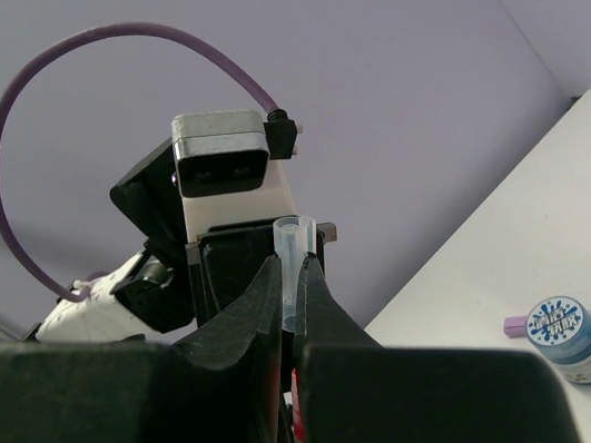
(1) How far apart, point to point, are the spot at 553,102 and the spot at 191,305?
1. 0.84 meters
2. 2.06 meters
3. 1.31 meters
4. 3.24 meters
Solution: 1
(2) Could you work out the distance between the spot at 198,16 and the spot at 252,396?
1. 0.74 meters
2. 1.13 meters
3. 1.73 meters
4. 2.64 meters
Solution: 1
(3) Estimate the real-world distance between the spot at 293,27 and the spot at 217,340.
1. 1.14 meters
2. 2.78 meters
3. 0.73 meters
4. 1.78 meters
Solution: 3
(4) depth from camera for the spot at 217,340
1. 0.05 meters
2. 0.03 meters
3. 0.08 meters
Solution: 3
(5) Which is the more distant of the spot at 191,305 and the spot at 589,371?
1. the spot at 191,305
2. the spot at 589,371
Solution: 2
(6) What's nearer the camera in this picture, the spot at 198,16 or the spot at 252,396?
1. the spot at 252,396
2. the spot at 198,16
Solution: 1
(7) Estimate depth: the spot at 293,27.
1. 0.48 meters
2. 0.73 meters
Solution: 2
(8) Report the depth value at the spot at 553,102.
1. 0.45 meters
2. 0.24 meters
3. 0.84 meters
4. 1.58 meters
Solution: 3
